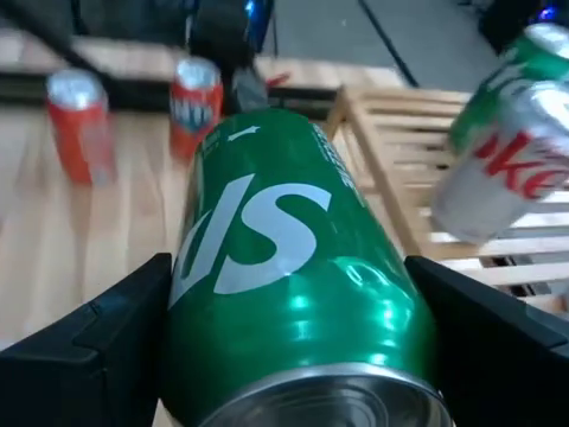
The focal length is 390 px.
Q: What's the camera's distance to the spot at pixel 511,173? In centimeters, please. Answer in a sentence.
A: It's roughly 25.9 centimeters from the lens.
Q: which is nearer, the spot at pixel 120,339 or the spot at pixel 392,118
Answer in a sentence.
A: Pretty sure it's the spot at pixel 120,339.
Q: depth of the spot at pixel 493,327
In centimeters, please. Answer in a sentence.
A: I'd say 7.3 centimeters.
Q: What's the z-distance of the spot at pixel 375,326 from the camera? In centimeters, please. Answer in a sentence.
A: I'd say 7.2 centimeters.
